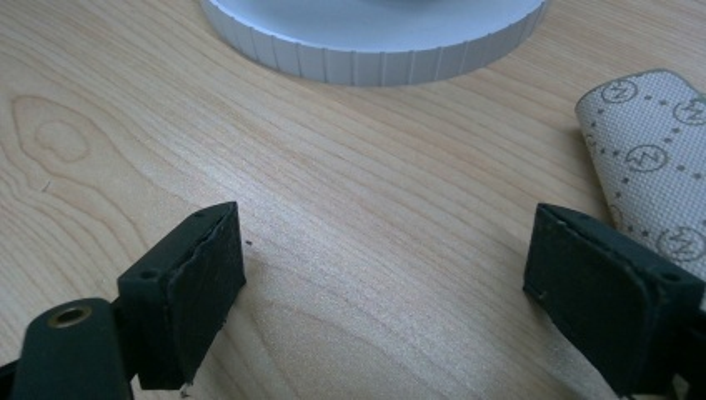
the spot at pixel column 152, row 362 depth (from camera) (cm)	6.0
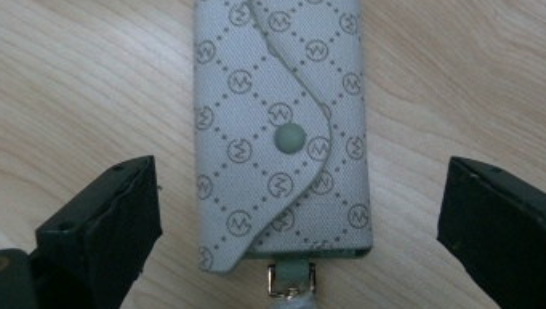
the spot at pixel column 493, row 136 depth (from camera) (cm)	15.0
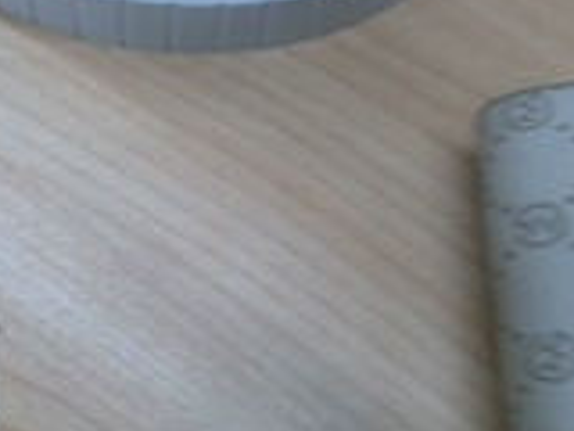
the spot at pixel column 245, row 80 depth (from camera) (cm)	17.0
